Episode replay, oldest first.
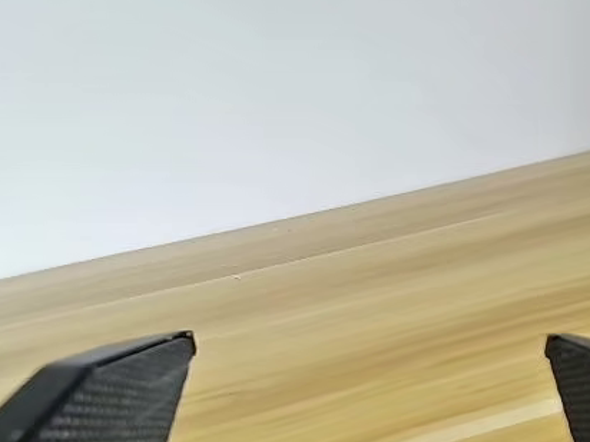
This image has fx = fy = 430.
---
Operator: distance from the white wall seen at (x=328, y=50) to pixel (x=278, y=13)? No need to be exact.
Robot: 72 millimetres.
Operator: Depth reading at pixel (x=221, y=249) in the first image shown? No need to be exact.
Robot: 630 millimetres.
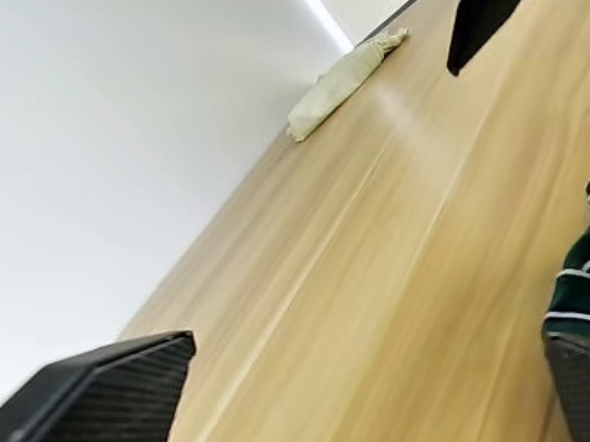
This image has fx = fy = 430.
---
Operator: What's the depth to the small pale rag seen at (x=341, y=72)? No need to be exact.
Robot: 703 millimetres.
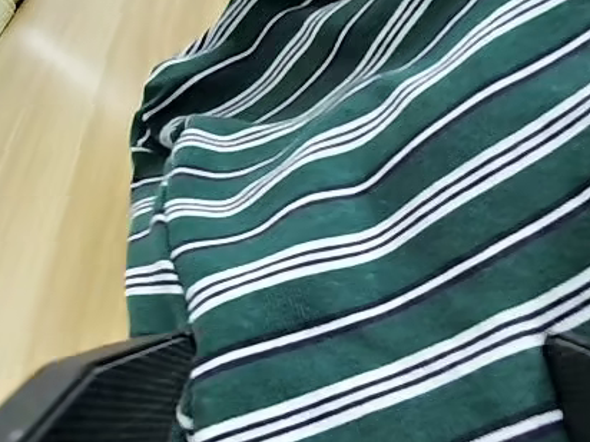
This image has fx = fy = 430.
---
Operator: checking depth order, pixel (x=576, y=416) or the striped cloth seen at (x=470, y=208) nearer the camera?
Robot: Pixel (x=576, y=416).
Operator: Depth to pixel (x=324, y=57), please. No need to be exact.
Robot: 199 millimetres.
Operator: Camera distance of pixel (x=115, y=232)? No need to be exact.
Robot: 233 millimetres.
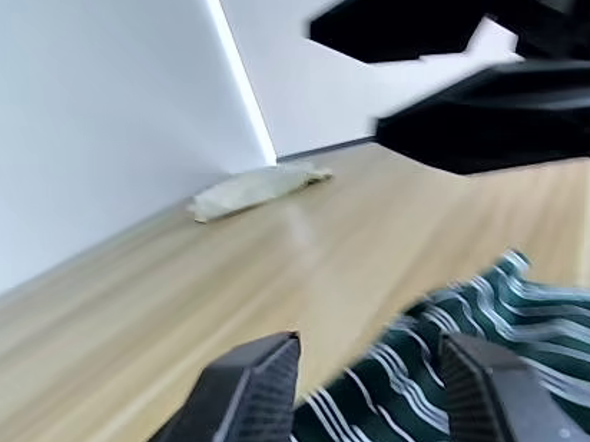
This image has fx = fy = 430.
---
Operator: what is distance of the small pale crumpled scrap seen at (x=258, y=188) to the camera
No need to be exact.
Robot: 699 millimetres.
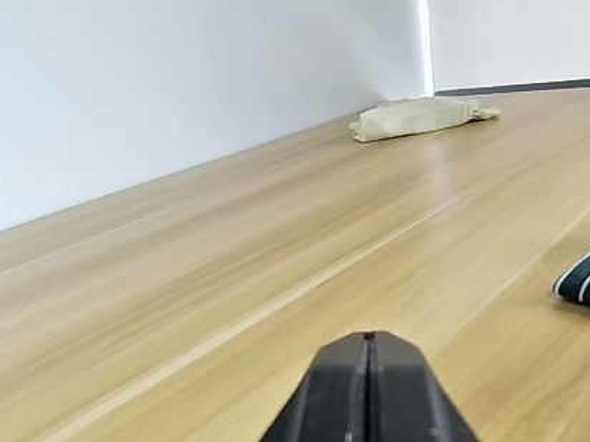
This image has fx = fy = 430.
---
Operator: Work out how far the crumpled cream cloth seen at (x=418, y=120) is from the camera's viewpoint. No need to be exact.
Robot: 685 millimetres.
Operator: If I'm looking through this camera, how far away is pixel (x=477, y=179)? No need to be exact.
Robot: 440 millimetres.
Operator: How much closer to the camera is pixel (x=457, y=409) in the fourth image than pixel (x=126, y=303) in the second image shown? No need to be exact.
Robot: 613 millimetres.
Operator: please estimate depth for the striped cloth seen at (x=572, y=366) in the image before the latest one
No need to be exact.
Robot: 173 millimetres.
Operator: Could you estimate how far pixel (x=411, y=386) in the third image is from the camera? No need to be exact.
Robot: 93 millimetres.
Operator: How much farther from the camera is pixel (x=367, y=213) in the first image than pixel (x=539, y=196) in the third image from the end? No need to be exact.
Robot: 528 millimetres.
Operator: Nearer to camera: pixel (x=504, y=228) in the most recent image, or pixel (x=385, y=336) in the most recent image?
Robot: Pixel (x=385, y=336) in the most recent image.
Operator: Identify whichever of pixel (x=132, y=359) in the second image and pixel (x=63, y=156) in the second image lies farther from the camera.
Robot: Pixel (x=63, y=156) in the second image.
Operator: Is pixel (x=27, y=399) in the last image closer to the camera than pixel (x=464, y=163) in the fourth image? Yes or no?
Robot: No.
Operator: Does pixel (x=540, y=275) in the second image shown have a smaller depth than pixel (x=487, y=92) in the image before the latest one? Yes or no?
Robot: No.
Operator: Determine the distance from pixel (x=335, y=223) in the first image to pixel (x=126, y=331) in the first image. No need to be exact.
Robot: 302 millimetres.
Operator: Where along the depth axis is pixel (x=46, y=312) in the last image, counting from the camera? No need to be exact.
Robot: 379 millimetres.
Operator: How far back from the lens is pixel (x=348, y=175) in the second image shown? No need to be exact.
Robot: 446 millimetres.
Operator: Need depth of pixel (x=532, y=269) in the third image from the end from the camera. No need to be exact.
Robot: 87 millimetres.
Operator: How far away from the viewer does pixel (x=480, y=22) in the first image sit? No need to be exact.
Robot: 597 millimetres.
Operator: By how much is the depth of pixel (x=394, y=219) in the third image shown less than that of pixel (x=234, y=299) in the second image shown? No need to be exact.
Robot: 314 millimetres.
